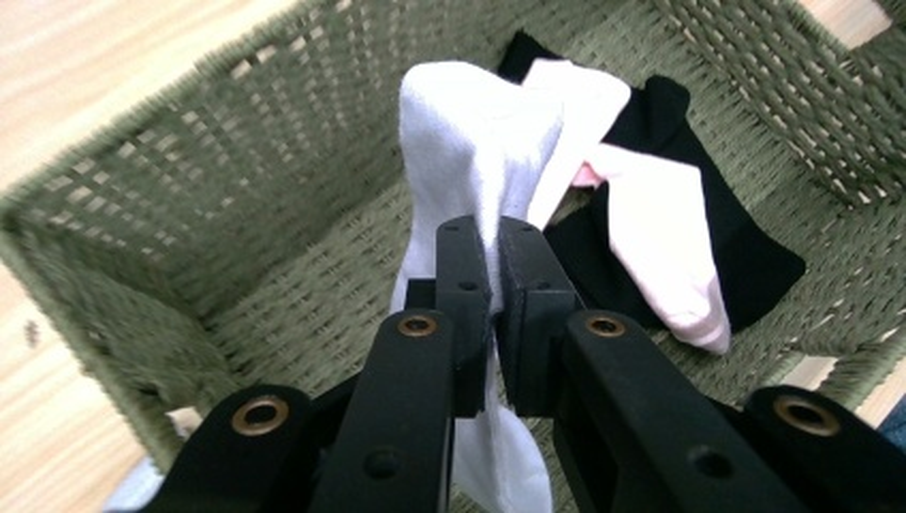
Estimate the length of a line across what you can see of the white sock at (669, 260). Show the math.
Actual size ≈ 11.7 cm
Edge pixels: (639, 155), (693, 342)
Size in the image = √((693 − 639)² + (342 − 155)²) = 195 px
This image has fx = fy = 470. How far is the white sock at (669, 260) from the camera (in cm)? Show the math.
Depth = focal length × actual size / size in the image = 470 × 11.7 / 195 = 28.2 cm
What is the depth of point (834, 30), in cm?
35.8
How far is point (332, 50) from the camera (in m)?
0.218
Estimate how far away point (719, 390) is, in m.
0.247
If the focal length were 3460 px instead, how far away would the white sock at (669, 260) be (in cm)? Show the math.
Depth = focal length × actual size / size in the image = 3460 × 11.7 / 195 = 207.6 cm
